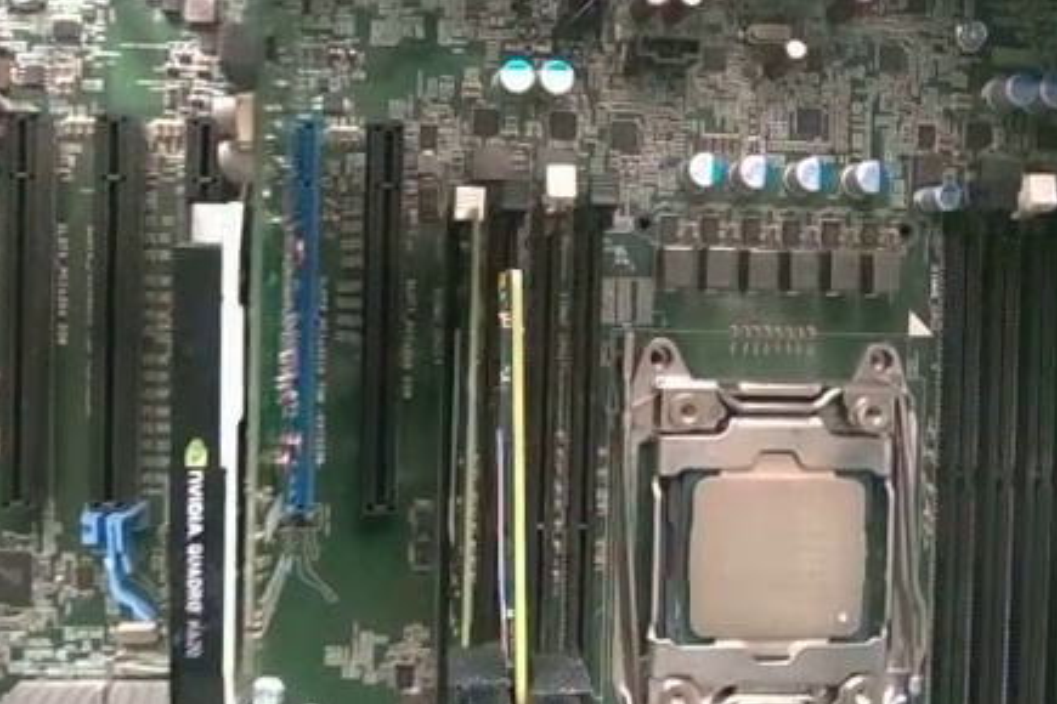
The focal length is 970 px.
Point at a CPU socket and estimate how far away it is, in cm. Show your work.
Location: (766, 540)
Opposite edges: (610, 539), (916, 549)
Size in pixels = sqrt((916 - 610)^2 + (549 - 539)^2) = 306 px
Actual size: about 7.7 cm
Distance = focal length * actual size / size in pixels = 970 * 7.7 / 306 = 24.4 cm
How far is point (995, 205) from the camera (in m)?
0.224
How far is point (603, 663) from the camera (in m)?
0.234
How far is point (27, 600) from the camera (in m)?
0.224
